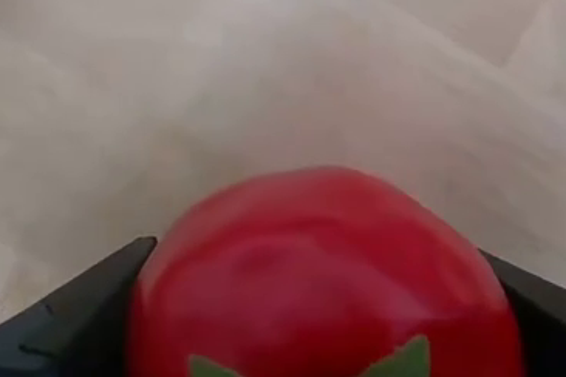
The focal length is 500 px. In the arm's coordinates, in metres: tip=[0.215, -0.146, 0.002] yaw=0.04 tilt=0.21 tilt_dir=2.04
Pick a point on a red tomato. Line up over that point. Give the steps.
Red tomato: pixel (325, 308)
Going straight down, the gripper lands at: (320, 262)
Offset right in the picture: about 0.000 m
Offset up in the picture: about 0.008 m, after correcting for the viewing angle (in raw pixels, the point is below the landing spot)
Picture right, in the arm's axes = (cos(yaw), sin(yaw)) = (cos(0.04), sin(0.04)) = (0.999, 0.040)
Picture up, in the arm's axes = (-sin(yaw), cos(yaw)) = (-0.040, 0.999)
Move = offset right * picture right + offset up * picture up = 0.000 * (0.999, 0.040) + 0.008 * (-0.040, 0.999) = (0.000, 0.008) m
New position = tip + move = (0.215, -0.146) + (0.000, 0.008) = (0.215, -0.138) m
Length of the move = sqrt(0.000^2 + 0.008^2) = 0.008 m
Lined up to begin with (within 0.02 m)? 0.008 < 0.02, so yes
